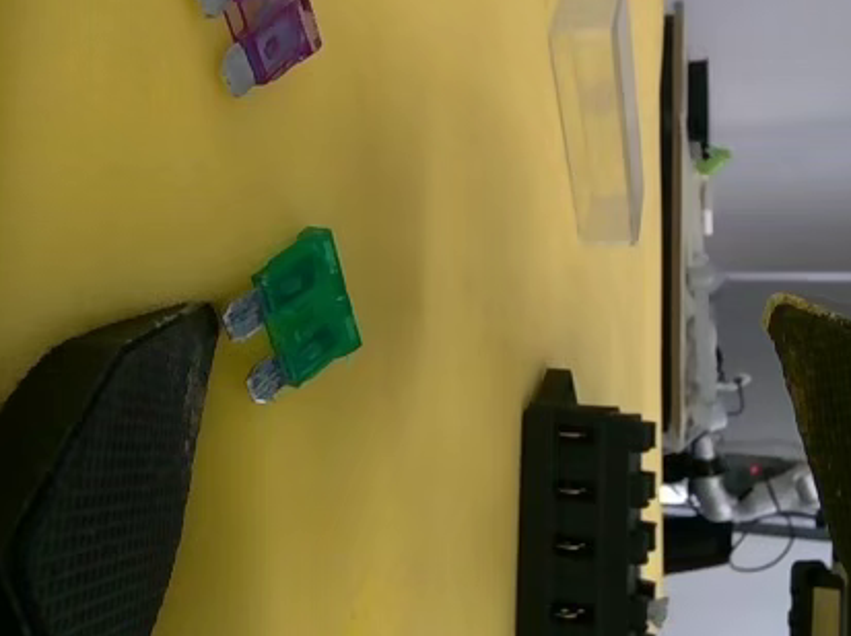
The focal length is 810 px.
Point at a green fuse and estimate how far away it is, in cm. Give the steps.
Position in the image: (299, 303)
Edge pixels: (270, 260), (314, 373)
Size in the image = sqrt((314 - 270)^2 + (373 - 260)^2) = 121 px
Actual size ≈ 1.6 cm
Depth = focal length * actual size / size in the image = 810 * 1.6 / 121 = 10.7 cm
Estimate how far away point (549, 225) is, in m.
0.276
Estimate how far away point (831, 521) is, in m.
0.086
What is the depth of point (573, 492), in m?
0.220
